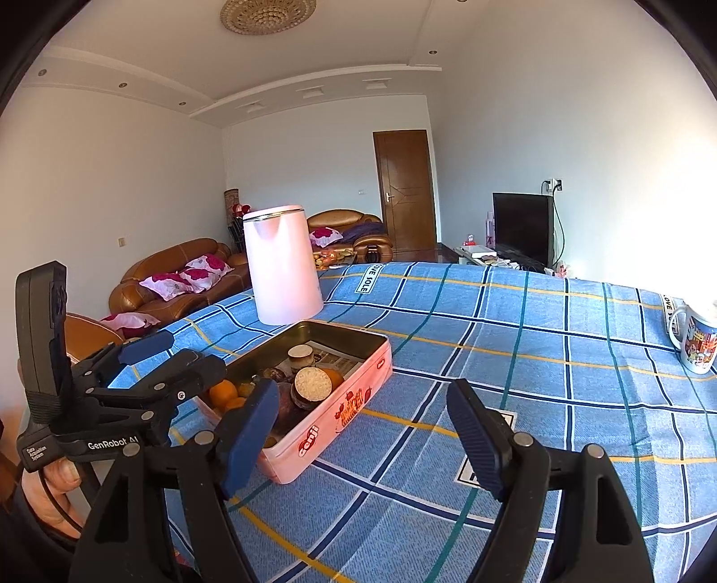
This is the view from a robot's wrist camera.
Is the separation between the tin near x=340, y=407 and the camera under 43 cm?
Yep.
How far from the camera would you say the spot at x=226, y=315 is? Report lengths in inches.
20.7
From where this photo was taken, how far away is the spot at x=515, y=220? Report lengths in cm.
166.8
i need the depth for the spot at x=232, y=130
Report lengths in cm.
363.7
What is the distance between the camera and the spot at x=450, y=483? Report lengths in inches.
7.0
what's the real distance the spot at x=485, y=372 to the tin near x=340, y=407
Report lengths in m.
0.177
